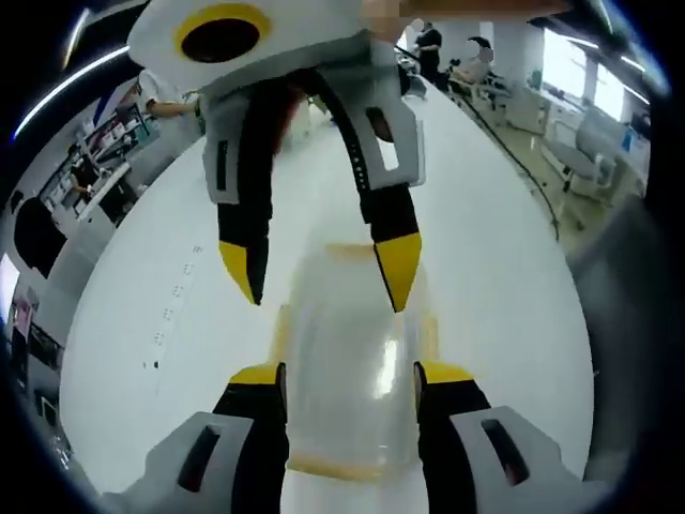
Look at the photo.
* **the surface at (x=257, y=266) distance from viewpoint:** 0.124 m
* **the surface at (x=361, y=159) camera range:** 0.088 m
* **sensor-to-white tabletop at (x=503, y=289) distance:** 0.224 m
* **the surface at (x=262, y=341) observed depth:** 0.224 m
